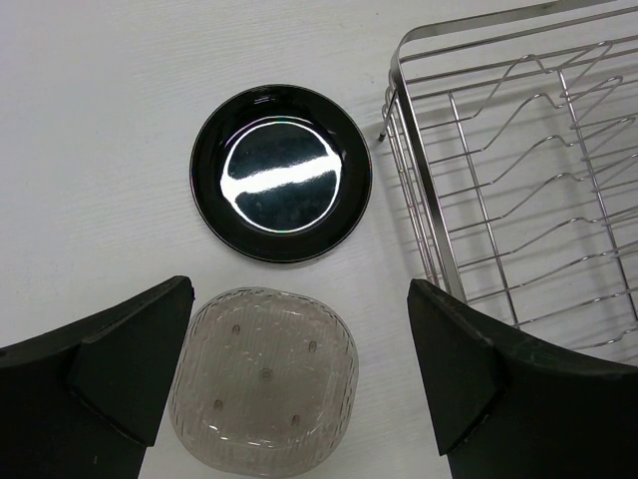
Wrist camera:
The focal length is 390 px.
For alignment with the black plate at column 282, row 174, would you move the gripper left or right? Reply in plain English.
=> Left, I think.
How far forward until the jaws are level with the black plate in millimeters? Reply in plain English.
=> I'd say 174 millimeters.
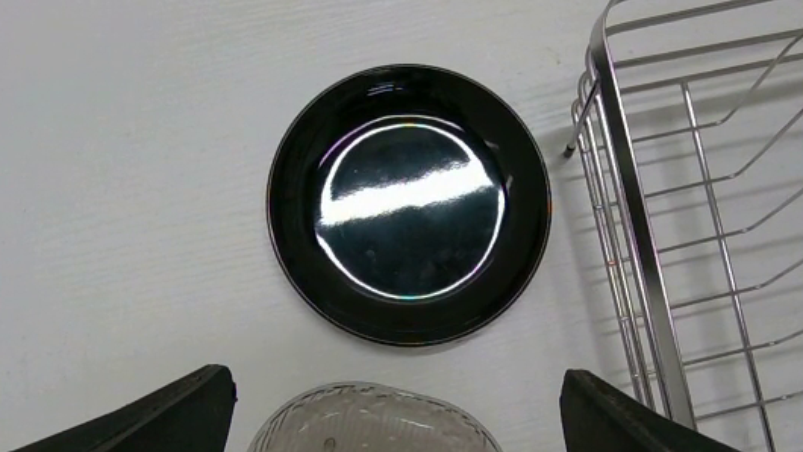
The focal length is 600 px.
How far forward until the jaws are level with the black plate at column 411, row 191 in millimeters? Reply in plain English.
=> I'd say 175 millimeters.
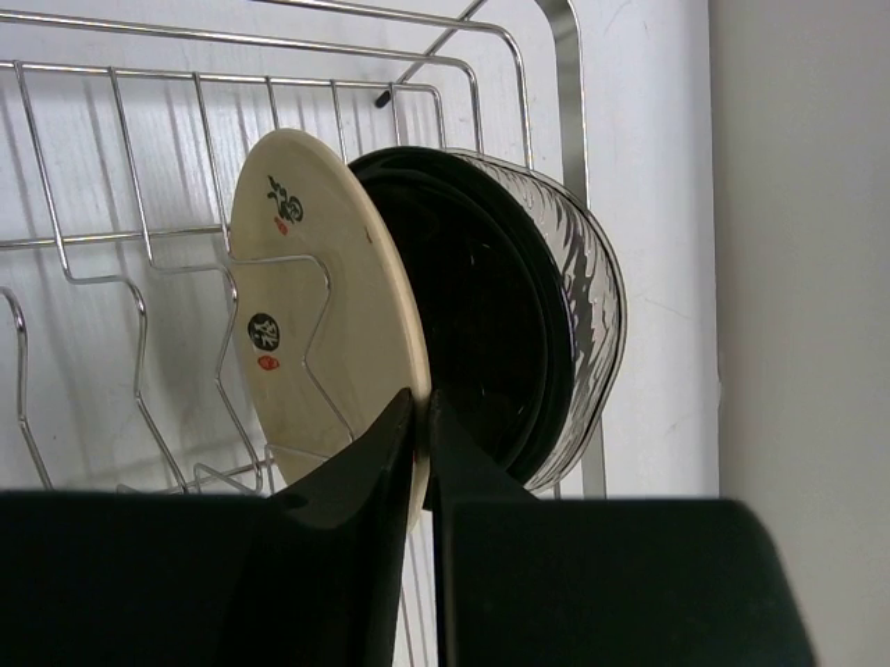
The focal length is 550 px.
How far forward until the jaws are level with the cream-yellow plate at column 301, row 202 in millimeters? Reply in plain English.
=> I'd say 62 millimeters.
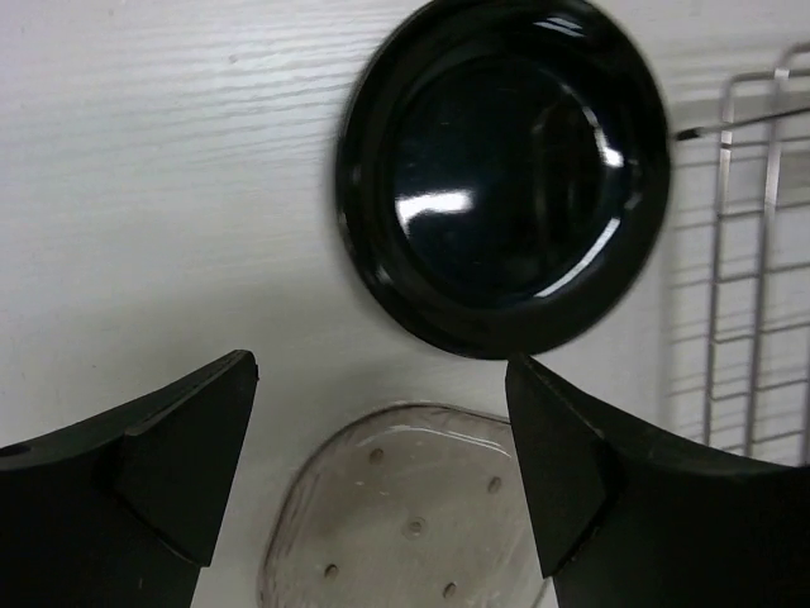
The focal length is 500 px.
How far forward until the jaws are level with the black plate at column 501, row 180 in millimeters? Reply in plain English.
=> I'd say 95 millimeters.
